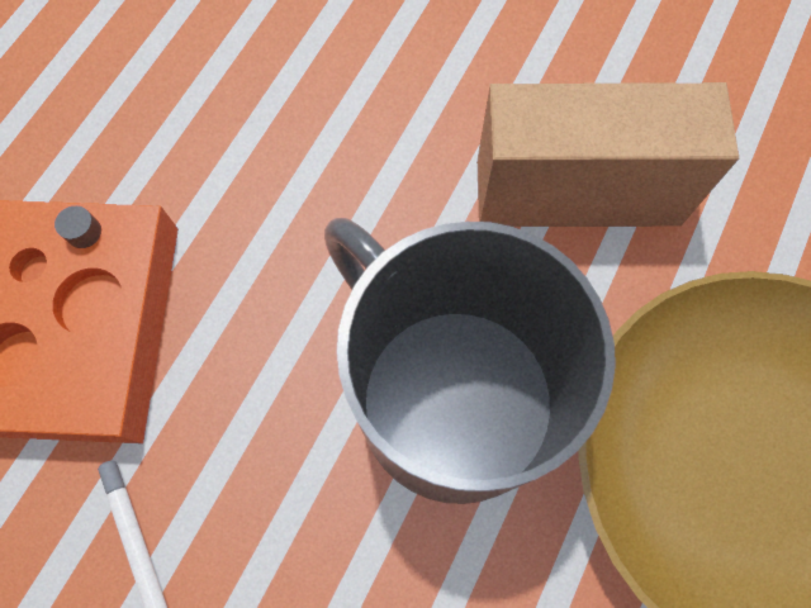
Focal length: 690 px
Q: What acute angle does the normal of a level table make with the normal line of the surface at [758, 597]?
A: around 29 degrees
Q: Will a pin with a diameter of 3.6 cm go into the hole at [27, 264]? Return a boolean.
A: false
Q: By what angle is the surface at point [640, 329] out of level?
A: around 57 degrees
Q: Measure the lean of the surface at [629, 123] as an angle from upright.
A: around 90 degrees
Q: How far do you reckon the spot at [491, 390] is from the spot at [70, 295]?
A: around 19.6 cm
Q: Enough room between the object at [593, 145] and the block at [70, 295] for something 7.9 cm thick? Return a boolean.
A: true
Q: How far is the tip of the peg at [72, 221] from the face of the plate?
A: around 1.1 cm
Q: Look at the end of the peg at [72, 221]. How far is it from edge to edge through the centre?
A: around 1.6 cm
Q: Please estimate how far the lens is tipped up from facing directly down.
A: around 19 degrees
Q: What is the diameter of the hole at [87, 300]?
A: around 3.1 cm
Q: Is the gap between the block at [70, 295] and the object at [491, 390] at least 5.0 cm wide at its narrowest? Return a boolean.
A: true
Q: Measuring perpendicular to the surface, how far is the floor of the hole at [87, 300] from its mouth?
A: around 0.9 cm
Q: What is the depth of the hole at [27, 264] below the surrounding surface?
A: around 1.0 cm
